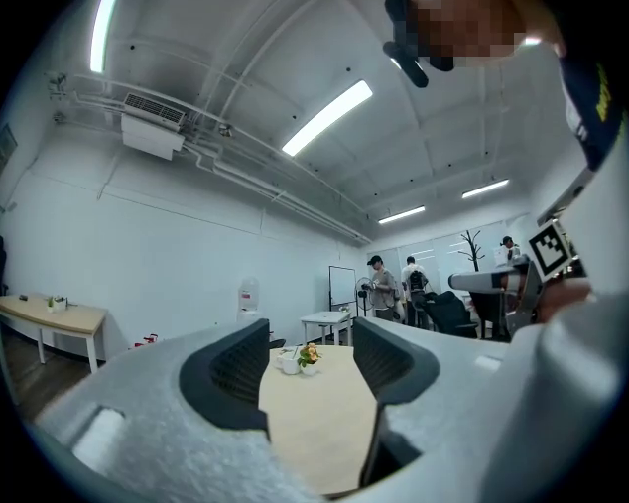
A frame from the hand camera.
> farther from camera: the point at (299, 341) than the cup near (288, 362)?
yes
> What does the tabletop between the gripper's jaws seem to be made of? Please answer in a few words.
Wood or wood-effect laminate
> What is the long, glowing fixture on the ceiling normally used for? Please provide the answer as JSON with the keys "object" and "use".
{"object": "ceiling light", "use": "illuminating the room"}
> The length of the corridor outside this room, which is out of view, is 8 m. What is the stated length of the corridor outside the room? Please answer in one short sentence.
The corridor is stated to be 8 m long.
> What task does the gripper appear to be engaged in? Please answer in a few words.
Approaching items on a table
